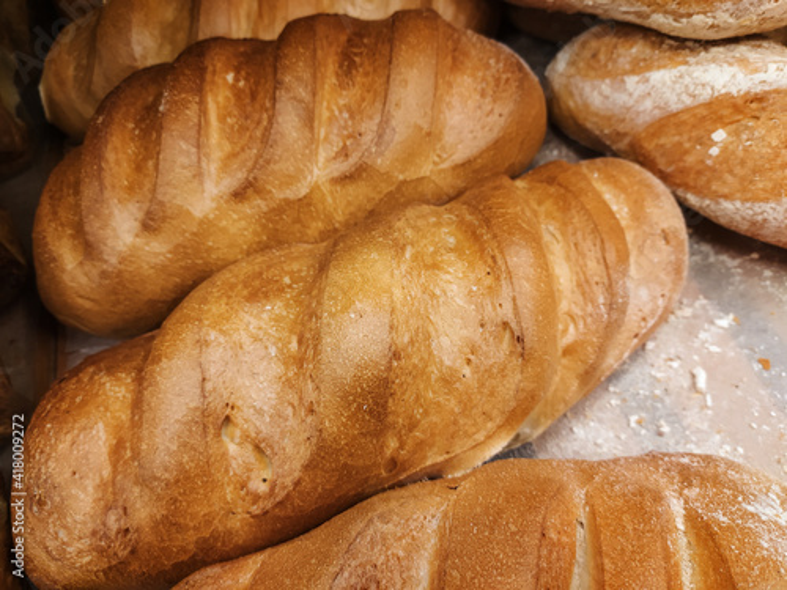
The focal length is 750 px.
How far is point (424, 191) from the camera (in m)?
0.378
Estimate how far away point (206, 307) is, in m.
0.325
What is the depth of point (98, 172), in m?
0.355
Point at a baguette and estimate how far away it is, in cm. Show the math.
Position in the image: (269, 158)
Opposite edges: (33, 247), (520, 63)
Size in pixels = √((520 − 33)² + (247 − 63)²) = 521 px
True size ≈ 25.0 cm
Distance = focal length × true size / size in pixels = 750 × 25.0 / 521 = 36.0 cm
